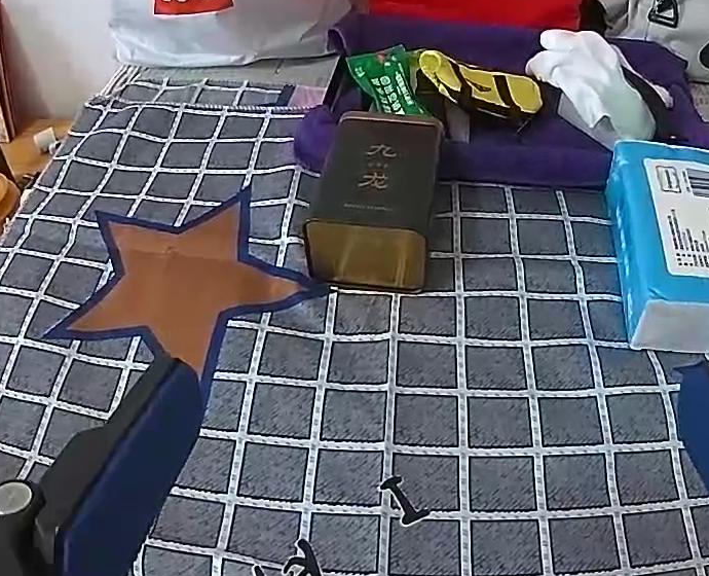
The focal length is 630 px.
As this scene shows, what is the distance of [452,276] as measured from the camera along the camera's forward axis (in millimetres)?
437

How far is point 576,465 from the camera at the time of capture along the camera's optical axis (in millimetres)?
341

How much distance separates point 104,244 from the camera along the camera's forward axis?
460 mm

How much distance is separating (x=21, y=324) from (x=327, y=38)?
402 mm

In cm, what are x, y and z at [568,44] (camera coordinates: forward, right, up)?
(50.5, 18.7, 21.3)

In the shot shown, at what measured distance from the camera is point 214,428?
14.43 inches

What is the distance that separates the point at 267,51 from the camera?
58.9 centimetres

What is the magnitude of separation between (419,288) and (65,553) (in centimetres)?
36.8

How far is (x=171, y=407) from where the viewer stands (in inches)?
4.22

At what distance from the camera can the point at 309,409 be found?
1.221 ft

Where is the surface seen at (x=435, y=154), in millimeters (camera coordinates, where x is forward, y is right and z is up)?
(430, 56, 92)

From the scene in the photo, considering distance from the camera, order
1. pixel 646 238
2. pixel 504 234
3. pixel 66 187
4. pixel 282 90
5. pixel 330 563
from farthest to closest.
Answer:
pixel 282 90 → pixel 66 187 → pixel 504 234 → pixel 646 238 → pixel 330 563

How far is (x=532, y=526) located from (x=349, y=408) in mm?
125

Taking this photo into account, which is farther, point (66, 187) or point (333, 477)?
point (66, 187)

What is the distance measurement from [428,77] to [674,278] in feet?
0.92

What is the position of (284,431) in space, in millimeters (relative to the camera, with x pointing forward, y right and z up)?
(365, -42, -85)

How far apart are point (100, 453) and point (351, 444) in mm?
279

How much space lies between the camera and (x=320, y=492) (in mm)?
341

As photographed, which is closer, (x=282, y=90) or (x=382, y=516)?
(x=382, y=516)

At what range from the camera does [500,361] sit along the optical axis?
391 millimetres

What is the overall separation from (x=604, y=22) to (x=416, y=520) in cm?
57.4

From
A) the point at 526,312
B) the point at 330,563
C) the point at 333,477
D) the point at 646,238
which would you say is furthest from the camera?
the point at 526,312

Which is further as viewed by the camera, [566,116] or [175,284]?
[566,116]
